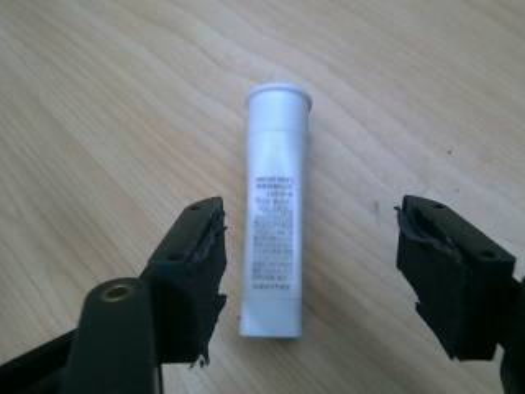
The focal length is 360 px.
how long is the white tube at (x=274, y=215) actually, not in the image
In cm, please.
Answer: Approximately 8.8 cm
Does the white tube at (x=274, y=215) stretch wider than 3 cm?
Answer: No
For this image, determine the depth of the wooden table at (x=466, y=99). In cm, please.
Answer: Approximately 15.9 cm
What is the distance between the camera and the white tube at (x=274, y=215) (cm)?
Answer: Approximately 12.1 cm
